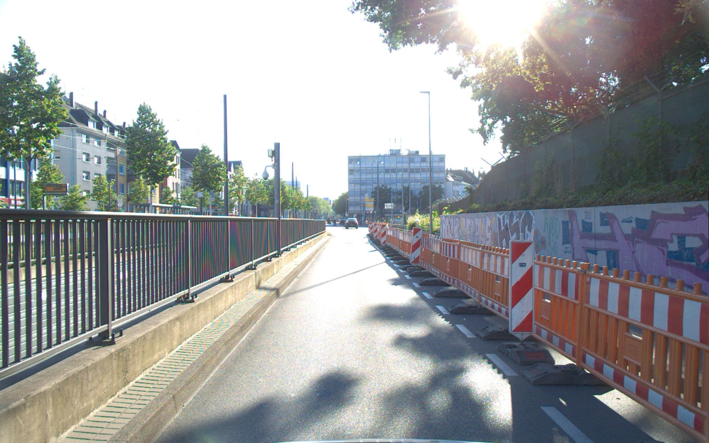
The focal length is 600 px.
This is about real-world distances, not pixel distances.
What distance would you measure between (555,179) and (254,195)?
40682mm

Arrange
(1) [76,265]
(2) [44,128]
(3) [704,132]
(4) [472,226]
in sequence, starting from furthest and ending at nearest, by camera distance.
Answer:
(4) [472,226] → (2) [44,128] → (3) [704,132] → (1) [76,265]

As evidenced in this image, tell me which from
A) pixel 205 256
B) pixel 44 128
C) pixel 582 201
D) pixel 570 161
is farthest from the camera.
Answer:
pixel 570 161

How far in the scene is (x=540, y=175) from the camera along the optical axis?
2065 centimetres

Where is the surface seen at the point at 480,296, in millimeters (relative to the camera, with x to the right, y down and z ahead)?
(2098, 1315, 10406)

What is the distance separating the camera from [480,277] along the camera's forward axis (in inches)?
412

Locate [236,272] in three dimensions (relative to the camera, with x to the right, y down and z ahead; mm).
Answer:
(-2289, 963, 10979)

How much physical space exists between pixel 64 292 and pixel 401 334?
4.79 metres

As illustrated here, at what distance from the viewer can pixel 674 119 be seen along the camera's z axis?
40.1 ft

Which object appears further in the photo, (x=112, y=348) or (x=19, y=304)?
(x=112, y=348)

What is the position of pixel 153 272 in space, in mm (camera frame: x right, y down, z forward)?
(-2041, 517, 5876)

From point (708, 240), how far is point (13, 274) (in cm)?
837

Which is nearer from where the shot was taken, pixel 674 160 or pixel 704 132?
pixel 704 132

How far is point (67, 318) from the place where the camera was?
4011 mm

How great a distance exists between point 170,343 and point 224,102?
126ft

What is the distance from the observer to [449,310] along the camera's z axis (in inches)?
400

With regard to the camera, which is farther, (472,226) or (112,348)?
(472,226)

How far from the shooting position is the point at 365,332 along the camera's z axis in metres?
8.08

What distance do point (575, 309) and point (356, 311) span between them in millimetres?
4379

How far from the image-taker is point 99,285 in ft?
15.0

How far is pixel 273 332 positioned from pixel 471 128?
150 feet

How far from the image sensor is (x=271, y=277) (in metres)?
13.5

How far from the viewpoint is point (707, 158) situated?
10.8 metres
